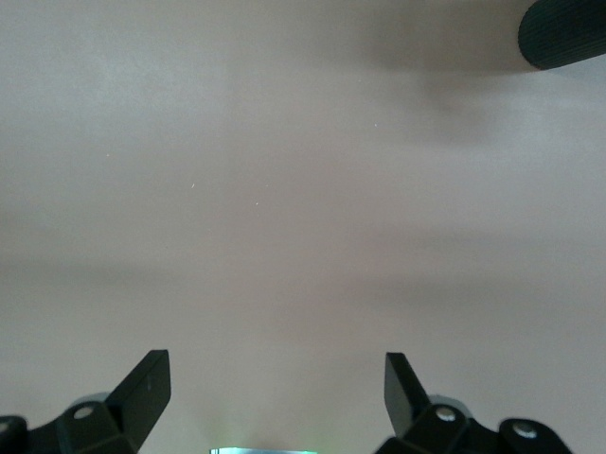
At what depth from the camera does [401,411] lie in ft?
0.410

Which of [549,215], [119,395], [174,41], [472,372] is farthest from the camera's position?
[472,372]

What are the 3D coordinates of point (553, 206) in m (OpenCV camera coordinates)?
(0.384, -0.034, 0.562)

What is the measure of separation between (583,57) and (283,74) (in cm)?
36.9

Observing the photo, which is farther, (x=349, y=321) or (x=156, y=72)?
(x=349, y=321)

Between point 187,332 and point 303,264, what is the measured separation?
223 mm

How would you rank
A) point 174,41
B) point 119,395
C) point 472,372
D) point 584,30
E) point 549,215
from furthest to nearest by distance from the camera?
1. point 472,372
2. point 549,215
3. point 174,41
4. point 584,30
5. point 119,395

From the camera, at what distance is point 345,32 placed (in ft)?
1.649

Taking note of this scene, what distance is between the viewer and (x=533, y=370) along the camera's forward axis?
0.625m

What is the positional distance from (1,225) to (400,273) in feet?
2.035

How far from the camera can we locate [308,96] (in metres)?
0.521

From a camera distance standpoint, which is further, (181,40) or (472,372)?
(472,372)

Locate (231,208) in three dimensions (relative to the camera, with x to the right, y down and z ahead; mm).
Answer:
(-112, -30, 554)

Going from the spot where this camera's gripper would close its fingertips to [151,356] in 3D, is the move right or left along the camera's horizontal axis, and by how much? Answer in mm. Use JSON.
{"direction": "left", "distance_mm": 49}

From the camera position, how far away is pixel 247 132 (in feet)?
1.740

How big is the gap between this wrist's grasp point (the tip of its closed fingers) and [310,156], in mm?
411

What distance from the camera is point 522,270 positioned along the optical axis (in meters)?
0.584

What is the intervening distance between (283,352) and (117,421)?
1.699ft

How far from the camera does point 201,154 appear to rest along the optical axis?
53.6 cm

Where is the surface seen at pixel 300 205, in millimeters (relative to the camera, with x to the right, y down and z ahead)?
(-7, -34, 555)

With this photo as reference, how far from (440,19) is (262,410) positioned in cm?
67.2

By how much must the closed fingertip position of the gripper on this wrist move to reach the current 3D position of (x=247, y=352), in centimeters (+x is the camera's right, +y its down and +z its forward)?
(-8.5, 14.7, 44.5)

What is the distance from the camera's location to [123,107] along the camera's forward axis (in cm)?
51.9

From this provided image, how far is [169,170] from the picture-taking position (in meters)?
0.541

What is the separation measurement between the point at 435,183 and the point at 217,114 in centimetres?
33.6

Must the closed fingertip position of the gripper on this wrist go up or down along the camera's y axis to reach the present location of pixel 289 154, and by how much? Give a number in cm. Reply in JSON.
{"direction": "up", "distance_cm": 16.8}
